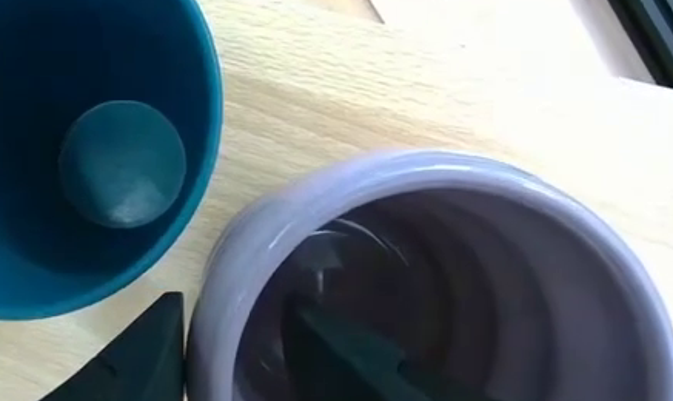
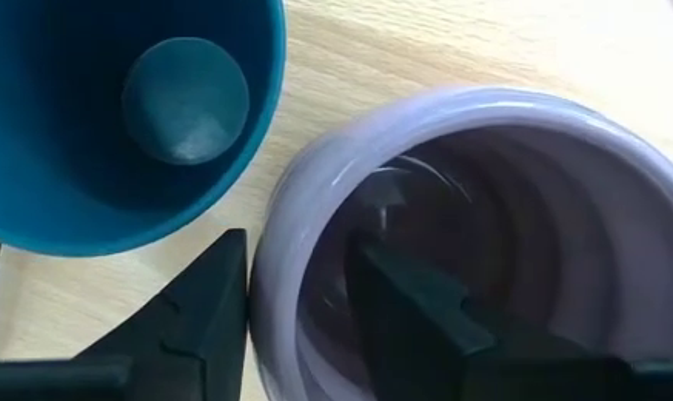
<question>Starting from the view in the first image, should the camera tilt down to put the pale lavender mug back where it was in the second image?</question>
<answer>yes</answer>
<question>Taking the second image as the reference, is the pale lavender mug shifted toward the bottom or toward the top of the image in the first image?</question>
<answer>toward the bottom</answer>
